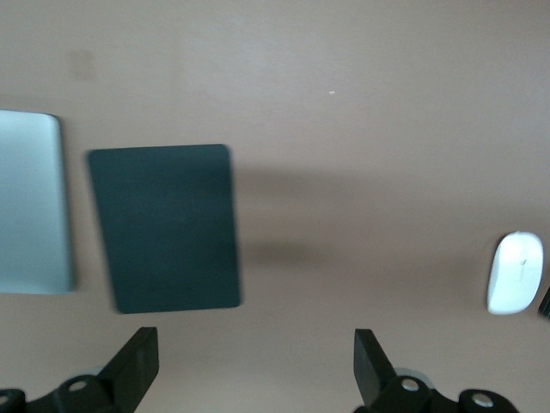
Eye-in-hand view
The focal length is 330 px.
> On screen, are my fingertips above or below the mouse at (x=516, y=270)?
below
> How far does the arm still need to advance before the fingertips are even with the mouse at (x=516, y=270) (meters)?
0.246 m
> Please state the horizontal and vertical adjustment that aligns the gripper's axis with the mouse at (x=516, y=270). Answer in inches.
12.1 in to the right, then 1.4 in down
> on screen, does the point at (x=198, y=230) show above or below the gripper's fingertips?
above
